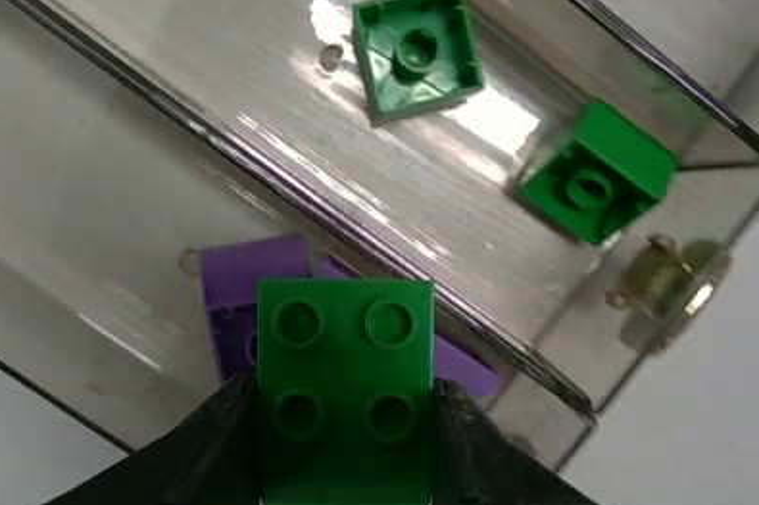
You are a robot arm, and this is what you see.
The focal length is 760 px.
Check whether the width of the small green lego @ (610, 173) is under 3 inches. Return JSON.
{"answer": true}
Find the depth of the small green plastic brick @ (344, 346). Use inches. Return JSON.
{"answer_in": 5.4}
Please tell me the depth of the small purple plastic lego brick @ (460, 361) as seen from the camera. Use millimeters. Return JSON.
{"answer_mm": 221}
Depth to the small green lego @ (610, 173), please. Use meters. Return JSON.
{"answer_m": 0.217}
